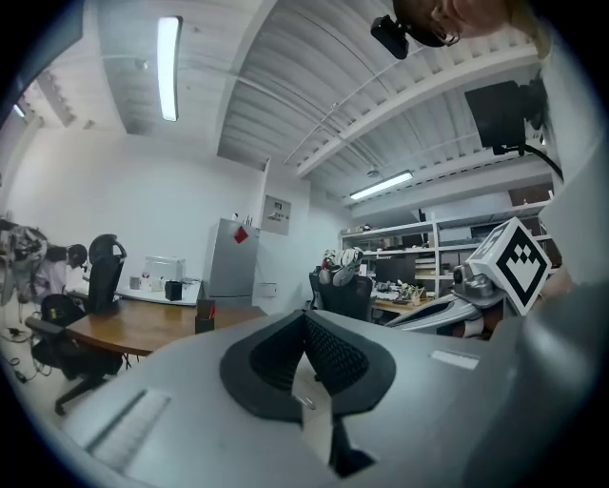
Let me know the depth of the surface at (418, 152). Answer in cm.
Approximately 180.7 cm

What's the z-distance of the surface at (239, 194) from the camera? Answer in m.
Approximately 2.165 m

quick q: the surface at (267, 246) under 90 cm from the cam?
No

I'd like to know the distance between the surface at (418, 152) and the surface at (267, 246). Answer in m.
Approximately 2.945 m

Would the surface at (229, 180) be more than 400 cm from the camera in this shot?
No

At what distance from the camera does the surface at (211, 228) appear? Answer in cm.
Approximately 174.3 cm

